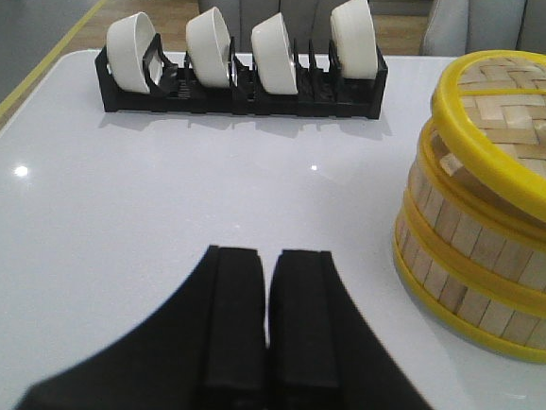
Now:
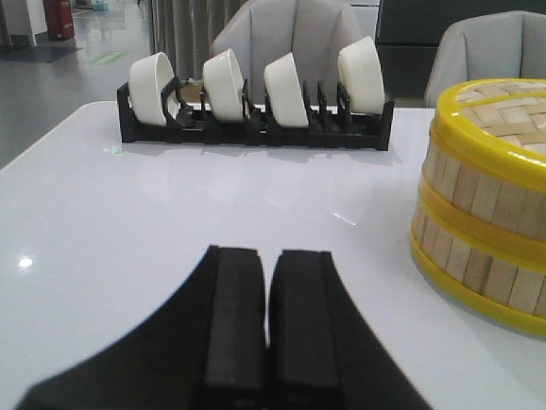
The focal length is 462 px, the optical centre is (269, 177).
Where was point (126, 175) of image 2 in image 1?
[111, 156]
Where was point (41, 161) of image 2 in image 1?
[22, 138]
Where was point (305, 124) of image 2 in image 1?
[294, 92]
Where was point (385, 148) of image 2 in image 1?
[376, 117]
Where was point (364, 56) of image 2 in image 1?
[356, 19]
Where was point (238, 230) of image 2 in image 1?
[226, 229]
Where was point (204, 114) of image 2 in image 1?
[188, 73]
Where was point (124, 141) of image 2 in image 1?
[106, 110]
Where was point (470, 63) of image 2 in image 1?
out of view
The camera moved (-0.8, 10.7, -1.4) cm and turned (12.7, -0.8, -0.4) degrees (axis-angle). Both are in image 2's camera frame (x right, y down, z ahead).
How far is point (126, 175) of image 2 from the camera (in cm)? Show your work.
Match in image 1: (111, 156)
Lens distortion: small
Without the rotation = (111, 156) rotated by (-12.7, 0.8, 0.4) degrees = (116, 258)
Shift in y = 258 - 175 = 83 px
Pixels from centre = 258 - 177 = 81 px
Depth = (focal length * move down - pixels from centre * move ahead) / shift = (462 * 10.7 - 81 * (-1.4)) / 83 = (4943.4 - (-113.4)) / 83 = 5056.8 / 83 = 60.9 cm
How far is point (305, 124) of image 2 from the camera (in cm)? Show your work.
Match in image 1: (294, 92)
Lens distortion: small
Without the rotation = (294, 92) rotated by (-12.7, 0.8, 0.4) degrees = (300, 196)
Shift in y = 196 - 124 = 72 px
Pixels from centre = 196 - 177 = 19 px
Depth = (focal length * move down - pixels from centre * move ahead) / shift = (462 * 10.7 - 19 * (-1.4)) / 72 = (4943.4 - (-26.6)) / 72 = 4970 / 72 = 69.0 cm
